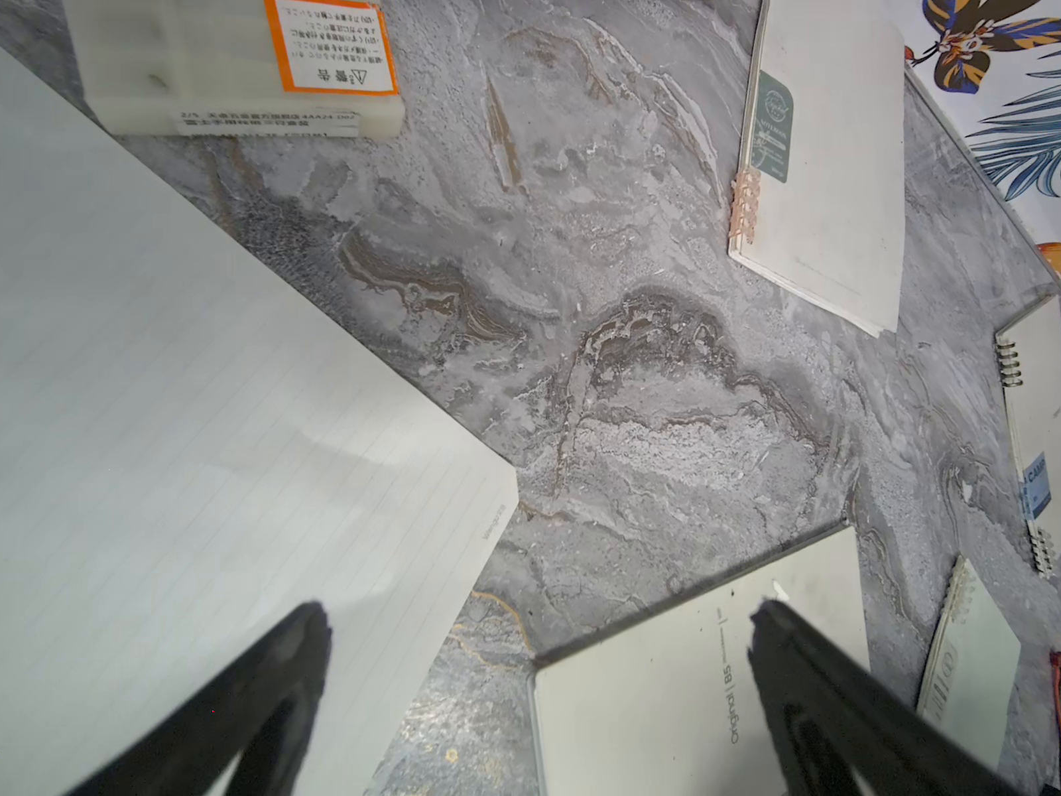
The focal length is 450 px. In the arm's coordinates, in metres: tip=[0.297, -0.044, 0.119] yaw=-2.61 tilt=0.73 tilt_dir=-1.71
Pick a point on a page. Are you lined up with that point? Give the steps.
Page: at (185, 465)
Spot straight below the gripper: (423, 522)
Gap right in the picture ≈ -0.082 m
Gap up in the picture ≈ 0.028 m
Picture right, in the arm's axes = (cos(yaw), sin(yaw)) = (cos(-2.61), sin(-2.61)) = (-0.862, -0.507)
Picture up, in the arm's axes = (-sin(yaw), cos(yaw)) = (0.507, -0.862)
Move = gap right × picture right + gap up × picture up = -0.082 × (-0.862, -0.507) + 0.028 × (0.507, -0.862) = (0.085, 0.017) m
Goal = tip + move = (0.297, -0.044) + (0.085, 0.017) = (0.382, -0.027) m
Length of the move = √(0.085² + 0.017²) = 0.087 m
Lined up (within 0.02 m)? 0.087 ≥ 0.02, so no
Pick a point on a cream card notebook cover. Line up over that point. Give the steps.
Cream card notebook cover: at (817, 203)
Spot straight below the gripper: (423, 522)
Gap right in the picture ≈ 0.278 m
Gap up in the picture ≈ 0.186 m
Picture right, in the arm's axes = (cos(yaw), sin(yaw)) = (cos(-2.61), sin(-2.61)) = (-0.862, -0.507)
Picture up, in the arm's axes = (-sin(yaw), cos(yaw)) = (0.507, -0.862)
Move = gap right × picture right + gap up × picture up = 0.278 × (-0.862, -0.507) + 0.186 × (0.507, -0.862) = (-0.145, -0.301) m
Goal = tip + move = (0.297, -0.044) + (-0.145, -0.301) = (0.152, -0.345) m
Length of the move = √((-0.145)² + (-0.301)²) = 0.334 m
Already lined up (within 0.02 m)? 0.334 ≥ 0.02, so no
